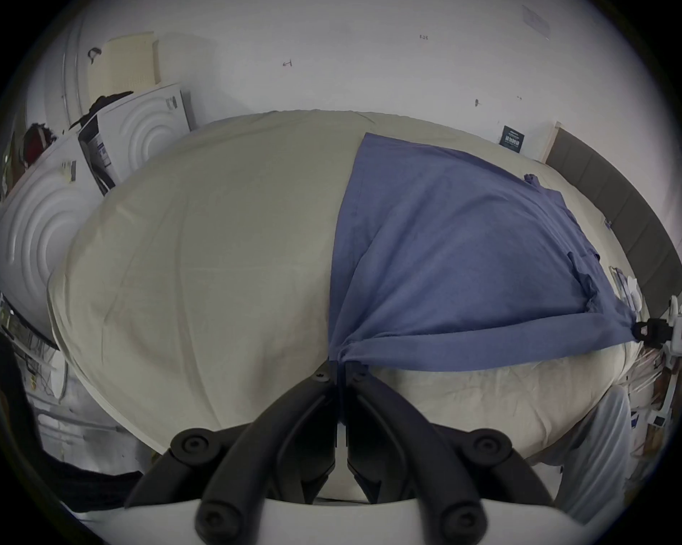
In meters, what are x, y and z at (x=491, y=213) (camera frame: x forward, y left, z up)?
(0.234, -0.216, 0.086)

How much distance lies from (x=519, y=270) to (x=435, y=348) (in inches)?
6.25

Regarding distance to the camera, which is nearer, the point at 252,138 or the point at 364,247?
the point at 364,247

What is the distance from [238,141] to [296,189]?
347mm

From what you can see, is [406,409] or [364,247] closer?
[406,409]

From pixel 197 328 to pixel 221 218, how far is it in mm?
147

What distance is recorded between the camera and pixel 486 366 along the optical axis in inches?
4.88

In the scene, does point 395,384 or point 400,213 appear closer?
point 395,384

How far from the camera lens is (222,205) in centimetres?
24.4

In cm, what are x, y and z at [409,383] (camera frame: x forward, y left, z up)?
(12.9, -5.0, -8.0)

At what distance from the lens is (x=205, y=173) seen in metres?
0.31

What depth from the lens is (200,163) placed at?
1.146 feet

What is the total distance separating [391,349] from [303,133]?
1.719 feet

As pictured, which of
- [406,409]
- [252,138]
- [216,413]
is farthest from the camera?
[252,138]

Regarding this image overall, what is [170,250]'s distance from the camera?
0.20m

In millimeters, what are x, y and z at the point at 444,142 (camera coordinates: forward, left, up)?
(459, -296, 373)

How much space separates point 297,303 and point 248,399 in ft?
0.28

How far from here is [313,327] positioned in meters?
0.15

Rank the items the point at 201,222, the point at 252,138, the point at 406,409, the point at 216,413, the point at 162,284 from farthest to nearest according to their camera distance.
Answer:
1. the point at 252,138
2. the point at 201,222
3. the point at 162,284
4. the point at 216,413
5. the point at 406,409

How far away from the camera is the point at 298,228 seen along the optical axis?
0.707 feet

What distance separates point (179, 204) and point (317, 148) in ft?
0.91

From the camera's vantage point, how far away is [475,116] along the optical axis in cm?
73.6

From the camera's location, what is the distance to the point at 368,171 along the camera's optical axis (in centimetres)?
28.4
